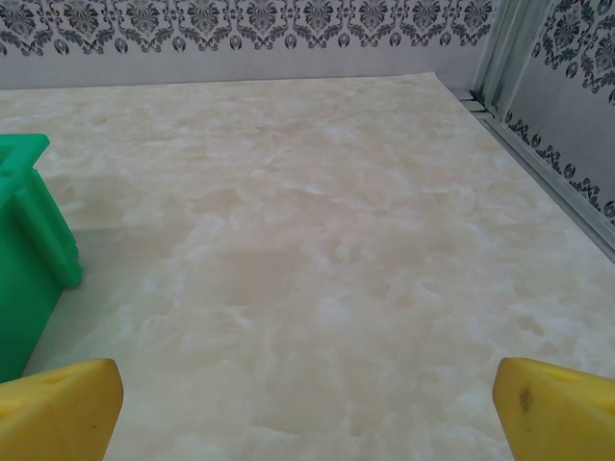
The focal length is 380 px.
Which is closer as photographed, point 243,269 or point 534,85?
point 243,269

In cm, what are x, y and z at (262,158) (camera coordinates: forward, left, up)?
(32.0, 3.8, 6.1)

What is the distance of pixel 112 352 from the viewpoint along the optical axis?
18.9cm

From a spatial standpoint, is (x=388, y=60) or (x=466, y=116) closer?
(x=466, y=116)

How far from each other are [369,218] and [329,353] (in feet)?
0.36

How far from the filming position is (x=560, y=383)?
7.4 cm

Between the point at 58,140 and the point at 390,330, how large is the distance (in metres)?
0.33

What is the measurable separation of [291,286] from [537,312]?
141 mm

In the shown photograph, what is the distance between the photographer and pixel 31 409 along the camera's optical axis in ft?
0.22

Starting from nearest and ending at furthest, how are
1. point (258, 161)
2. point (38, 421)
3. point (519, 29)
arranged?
point (38, 421) < point (258, 161) < point (519, 29)

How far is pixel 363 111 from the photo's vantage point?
15.30 inches

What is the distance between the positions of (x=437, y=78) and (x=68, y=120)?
0.41 m

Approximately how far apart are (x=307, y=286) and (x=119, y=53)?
0.35 meters

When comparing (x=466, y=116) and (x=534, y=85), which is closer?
(x=466, y=116)

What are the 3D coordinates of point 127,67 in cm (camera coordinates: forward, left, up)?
(41.3, 19.7, 17.8)

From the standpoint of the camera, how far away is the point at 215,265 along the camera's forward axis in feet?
0.76

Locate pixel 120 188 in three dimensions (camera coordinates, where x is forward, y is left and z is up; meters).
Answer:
(0.287, 0.142, 0.032)

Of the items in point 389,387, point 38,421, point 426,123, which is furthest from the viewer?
point 426,123

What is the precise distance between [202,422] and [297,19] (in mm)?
392

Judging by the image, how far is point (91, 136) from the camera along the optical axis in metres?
0.34

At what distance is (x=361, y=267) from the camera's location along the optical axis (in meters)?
0.23

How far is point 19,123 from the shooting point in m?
0.36

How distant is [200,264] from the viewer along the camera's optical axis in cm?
23.3
